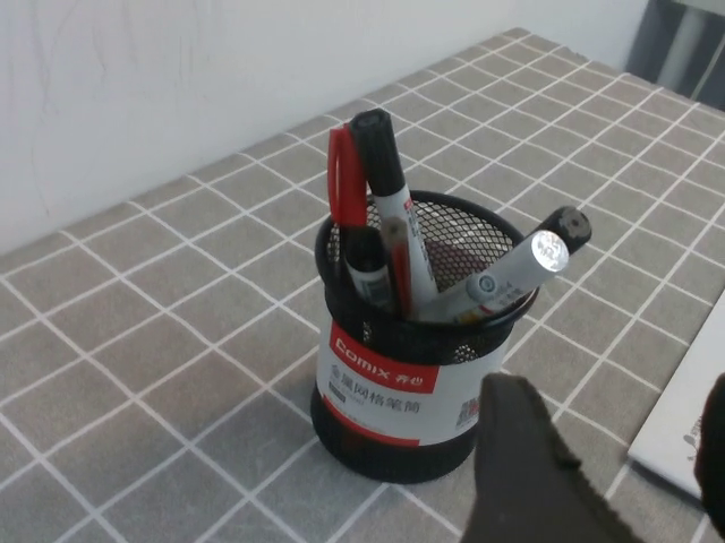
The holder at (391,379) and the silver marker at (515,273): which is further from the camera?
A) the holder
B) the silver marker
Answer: A
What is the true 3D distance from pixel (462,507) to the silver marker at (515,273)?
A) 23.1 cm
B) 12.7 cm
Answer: B
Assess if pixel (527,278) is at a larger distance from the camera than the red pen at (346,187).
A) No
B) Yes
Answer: A
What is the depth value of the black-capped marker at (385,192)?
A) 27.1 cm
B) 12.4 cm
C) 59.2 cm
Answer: A
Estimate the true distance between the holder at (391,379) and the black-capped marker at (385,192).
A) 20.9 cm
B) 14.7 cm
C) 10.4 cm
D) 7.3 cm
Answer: D
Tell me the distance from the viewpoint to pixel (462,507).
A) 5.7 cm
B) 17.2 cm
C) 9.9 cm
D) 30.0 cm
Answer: D
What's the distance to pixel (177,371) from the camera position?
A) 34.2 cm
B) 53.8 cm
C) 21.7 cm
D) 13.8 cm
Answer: A
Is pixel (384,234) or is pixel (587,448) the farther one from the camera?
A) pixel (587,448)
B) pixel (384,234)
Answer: A
